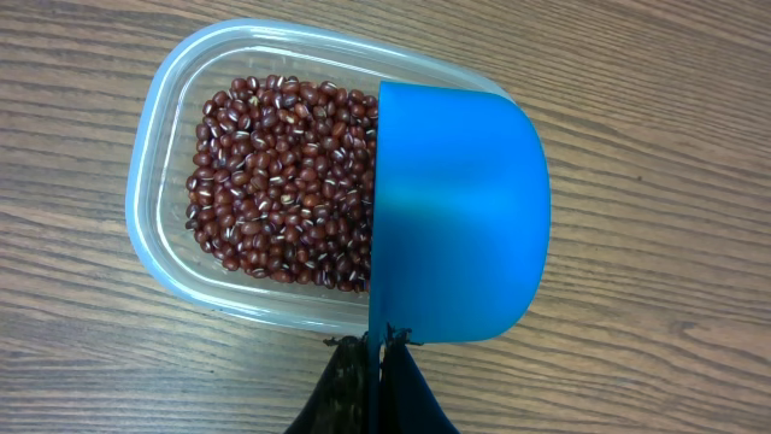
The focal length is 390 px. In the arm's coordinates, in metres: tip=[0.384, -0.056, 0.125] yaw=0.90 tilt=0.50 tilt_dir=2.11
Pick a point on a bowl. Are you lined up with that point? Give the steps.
Bowl: pixel (242, 47)
Going straight down, the gripper lands at: (350, 302)
Error right in the picture ≈ -0.045 m
Error up in the picture ≈ 0.102 m
Picture right, in the arm's axes = (cos(yaw), sin(yaw)) = (cos(0.90), sin(0.90)) = (0.622, 0.783)
Picture up, in the arm's axes = (-sin(yaw), cos(yaw)) = (-0.783, 0.622)
Move = error right × picture right + error up × picture up = -0.045 × (0.622, 0.783) + 0.102 × (-0.783, 0.622) = (-0.108, 0.028) m
Target = tip + move = (0.384, -0.056) + (-0.108, 0.028) = (0.276, -0.028) m
Length of the move = √((-0.108)² + 0.028²) = 0.112 m
Lined up (within 0.02 m)? 0.112 ≥ 0.02, so no
